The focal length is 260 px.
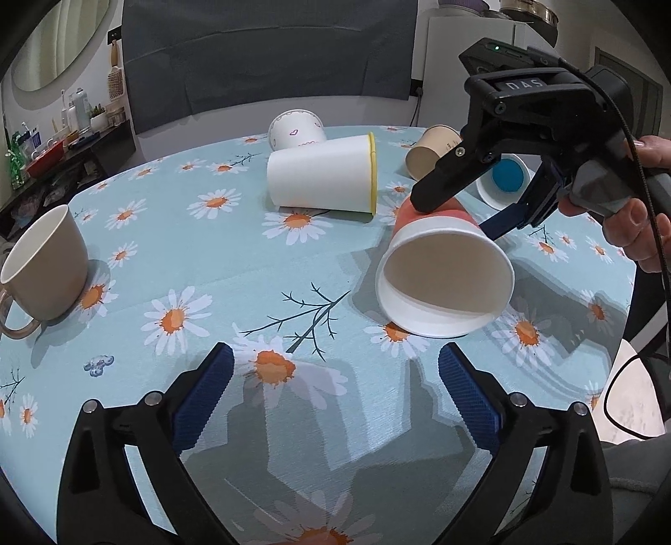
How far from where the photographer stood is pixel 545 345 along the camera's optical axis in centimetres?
13.9

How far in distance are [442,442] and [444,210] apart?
0.400ft

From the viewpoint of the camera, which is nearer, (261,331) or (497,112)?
(497,112)

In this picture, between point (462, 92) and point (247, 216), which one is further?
point (462, 92)

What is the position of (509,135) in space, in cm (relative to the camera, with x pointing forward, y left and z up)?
(8.8, -8.2, 6.4)

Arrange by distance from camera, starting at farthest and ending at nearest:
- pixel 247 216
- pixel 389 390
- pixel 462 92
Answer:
pixel 462 92 > pixel 247 216 > pixel 389 390

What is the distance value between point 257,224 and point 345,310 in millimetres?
116

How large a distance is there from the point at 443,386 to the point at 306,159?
7.52 inches

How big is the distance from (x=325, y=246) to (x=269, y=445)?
14.6cm

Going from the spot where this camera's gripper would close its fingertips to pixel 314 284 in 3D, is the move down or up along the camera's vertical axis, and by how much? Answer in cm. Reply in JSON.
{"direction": "up", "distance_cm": 2.7}

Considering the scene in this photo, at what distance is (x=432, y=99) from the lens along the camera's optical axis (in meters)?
0.92

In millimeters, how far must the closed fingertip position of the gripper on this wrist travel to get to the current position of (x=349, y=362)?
16

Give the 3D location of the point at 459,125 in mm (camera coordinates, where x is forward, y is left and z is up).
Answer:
(847, -514, 609)

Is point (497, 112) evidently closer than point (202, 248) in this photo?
Yes

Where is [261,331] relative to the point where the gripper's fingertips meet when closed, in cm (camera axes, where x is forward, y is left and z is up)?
(1.4, 4.3, 0.0)

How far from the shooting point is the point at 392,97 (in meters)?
0.94

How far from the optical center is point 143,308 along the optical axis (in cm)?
14.7

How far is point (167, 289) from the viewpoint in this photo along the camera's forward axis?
0.16m

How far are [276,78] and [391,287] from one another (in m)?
0.97

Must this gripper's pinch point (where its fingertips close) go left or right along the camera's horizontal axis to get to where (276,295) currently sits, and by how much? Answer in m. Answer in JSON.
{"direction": "left", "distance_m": 0.037}

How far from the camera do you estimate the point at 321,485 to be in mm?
87

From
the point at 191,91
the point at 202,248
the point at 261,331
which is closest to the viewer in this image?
the point at 261,331

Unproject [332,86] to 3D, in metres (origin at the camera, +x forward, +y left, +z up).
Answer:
(0.832, 0.010, 0.743)

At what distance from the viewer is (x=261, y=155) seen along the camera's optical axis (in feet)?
1.14

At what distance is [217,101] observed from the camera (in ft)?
2.35

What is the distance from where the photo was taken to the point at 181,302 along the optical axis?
0.505ft

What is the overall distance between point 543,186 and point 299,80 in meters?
0.96
